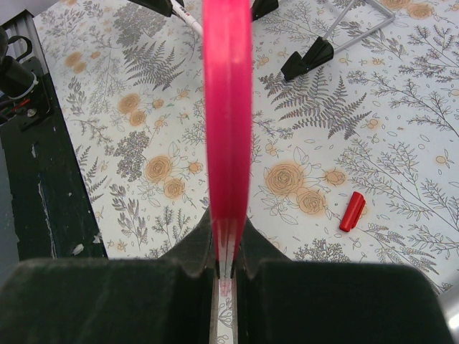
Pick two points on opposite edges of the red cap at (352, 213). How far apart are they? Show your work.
Physical span ~ 4.4 cm
Edges: (345, 232), (361, 193)
Span in the image = sqrt((361 - 345)**2 + (232 - 193)**2) = 42 px
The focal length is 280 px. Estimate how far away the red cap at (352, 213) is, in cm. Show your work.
Distance from the camera = focal length * physical span / span in the image = 280 * 4.4 / 42 = 29.3 cm
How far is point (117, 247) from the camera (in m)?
0.352
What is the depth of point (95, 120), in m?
0.464
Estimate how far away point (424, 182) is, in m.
0.285
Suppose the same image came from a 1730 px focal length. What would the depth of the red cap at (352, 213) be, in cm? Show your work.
Distance from the camera = focal length * physical span / span in the image = 1730 * 4.4 / 42 = 181.2 cm
